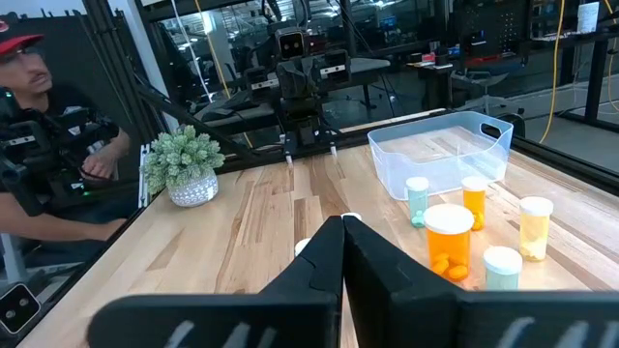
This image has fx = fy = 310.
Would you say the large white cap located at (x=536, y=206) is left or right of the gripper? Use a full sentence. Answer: To grasp the large white cap located at (x=536, y=206), the jaws have to slide right.
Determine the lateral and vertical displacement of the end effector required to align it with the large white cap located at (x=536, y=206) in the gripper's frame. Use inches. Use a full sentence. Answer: Aligning the claw with the large white cap located at (x=536, y=206) in the gripper's frame takes 7.7 inches right and 3.0 inches down.
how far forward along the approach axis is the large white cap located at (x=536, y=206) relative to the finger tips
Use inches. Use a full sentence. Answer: Only counting the approach direction, the large white cap located at (x=536, y=206) is forward of the fingertip plane by 6.7 inches.
